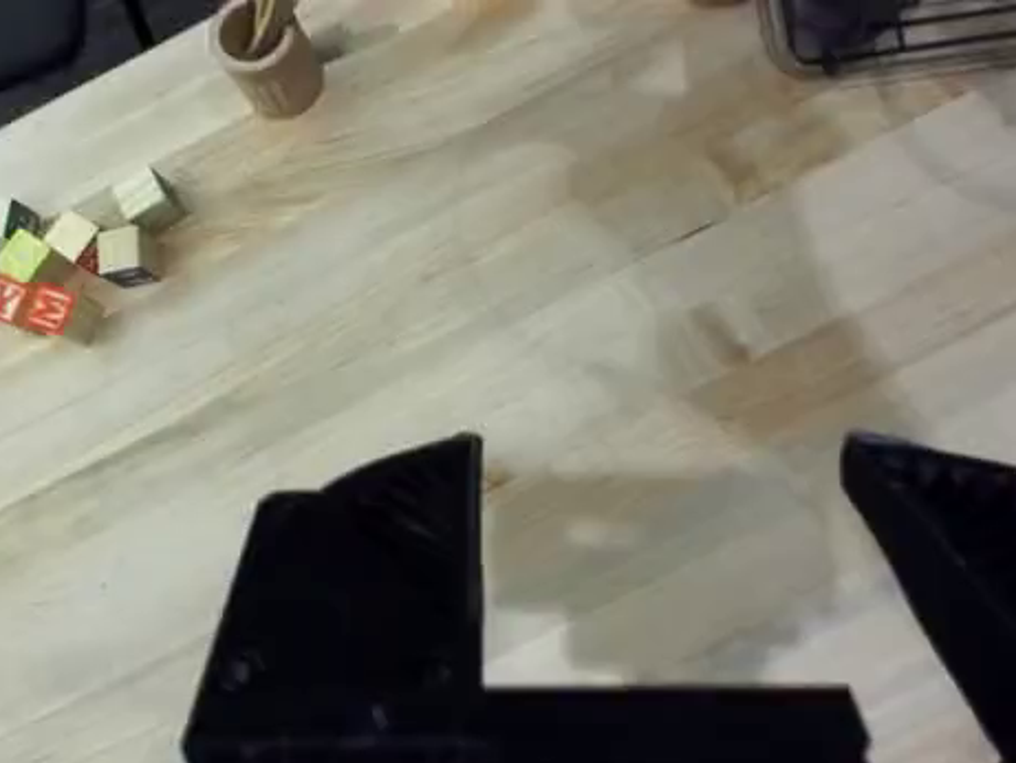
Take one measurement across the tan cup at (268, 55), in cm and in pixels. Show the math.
Actual size ≈ 5.6 cm
Edges: (228, 74), (307, 39)
Size in the image = √((307 − 228)² + (74 − 39)²) = 86 px
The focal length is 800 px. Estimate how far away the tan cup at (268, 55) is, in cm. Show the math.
Depth = focal length × actual size ÷ size in the image = 800 × 5.6 ÷ 86 = 52.1 cm
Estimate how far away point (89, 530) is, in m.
0.531
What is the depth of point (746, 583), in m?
0.474
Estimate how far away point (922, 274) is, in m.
0.494
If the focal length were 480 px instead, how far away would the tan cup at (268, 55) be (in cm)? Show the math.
Depth = focal length × actual size ÷ size in the image = 480 × 5.6 ÷ 86 = 31.3 cm
